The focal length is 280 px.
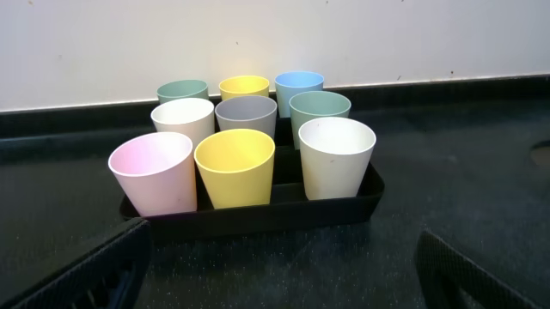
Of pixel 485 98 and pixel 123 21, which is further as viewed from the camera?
pixel 485 98

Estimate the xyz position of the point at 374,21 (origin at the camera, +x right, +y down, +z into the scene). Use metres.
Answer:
(0.166, -0.212, 0.436)

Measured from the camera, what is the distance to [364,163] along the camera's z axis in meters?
0.264

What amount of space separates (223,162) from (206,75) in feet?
0.760

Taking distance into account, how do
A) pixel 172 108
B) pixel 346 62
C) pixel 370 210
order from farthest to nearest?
1. pixel 346 62
2. pixel 172 108
3. pixel 370 210

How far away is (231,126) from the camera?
0.321 metres

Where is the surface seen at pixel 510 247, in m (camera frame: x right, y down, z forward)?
(0.226, 0.086, 0.257)

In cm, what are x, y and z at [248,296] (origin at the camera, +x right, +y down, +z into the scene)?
(-1.7, 11.7, 23.0)

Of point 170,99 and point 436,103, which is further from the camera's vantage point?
point 436,103

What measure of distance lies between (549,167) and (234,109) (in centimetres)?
42.1

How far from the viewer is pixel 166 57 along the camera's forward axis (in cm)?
45.1

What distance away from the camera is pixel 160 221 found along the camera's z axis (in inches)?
10.04

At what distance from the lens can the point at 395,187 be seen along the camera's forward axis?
0.336 meters

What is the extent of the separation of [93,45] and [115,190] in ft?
0.810

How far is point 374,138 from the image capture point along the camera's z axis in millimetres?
266

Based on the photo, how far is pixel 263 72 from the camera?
1.532 feet

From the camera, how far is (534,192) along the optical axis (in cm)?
32.0

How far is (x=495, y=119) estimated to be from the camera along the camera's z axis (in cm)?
49.0

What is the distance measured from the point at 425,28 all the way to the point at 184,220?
472 millimetres

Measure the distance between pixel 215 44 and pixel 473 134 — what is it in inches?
17.25

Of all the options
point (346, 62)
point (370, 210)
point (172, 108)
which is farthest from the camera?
point (346, 62)

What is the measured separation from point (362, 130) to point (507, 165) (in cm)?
24.3

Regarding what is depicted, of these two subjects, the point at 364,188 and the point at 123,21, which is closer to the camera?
the point at 364,188
